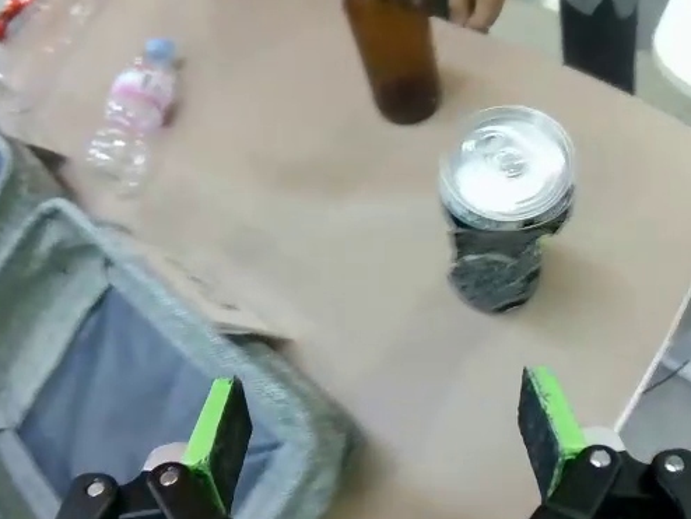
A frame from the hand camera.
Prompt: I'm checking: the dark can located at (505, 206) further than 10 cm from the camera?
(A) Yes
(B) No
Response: (A)

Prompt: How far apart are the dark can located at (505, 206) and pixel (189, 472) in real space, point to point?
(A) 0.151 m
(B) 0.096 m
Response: (A)

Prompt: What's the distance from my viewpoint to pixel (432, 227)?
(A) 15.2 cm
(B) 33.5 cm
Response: (B)

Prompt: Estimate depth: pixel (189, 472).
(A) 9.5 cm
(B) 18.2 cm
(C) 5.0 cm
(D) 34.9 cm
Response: (A)

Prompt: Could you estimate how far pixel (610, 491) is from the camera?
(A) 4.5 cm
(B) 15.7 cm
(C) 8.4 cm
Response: (C)

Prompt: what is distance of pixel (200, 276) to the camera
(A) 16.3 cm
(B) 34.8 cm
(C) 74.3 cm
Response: (B)

